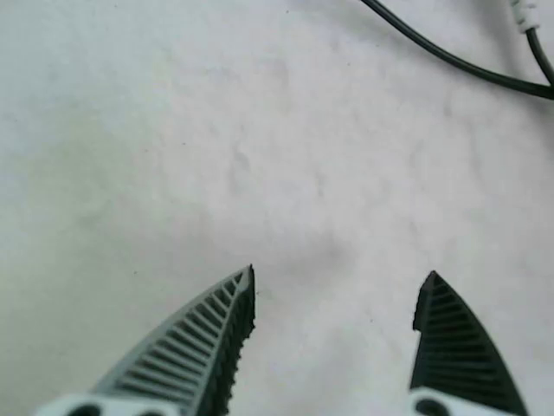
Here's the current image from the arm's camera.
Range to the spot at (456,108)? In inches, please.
Somewhere near 6.2 inches.

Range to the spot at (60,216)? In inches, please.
Somewhere near 7.2 inches.

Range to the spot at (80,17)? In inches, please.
Somewhere near 7.5 inches.

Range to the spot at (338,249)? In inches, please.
Somewhere near 6.3 inches.

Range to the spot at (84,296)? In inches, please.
Somewhere near 7.0 inches.

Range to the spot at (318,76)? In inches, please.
Somewhere near 6.6 inches.

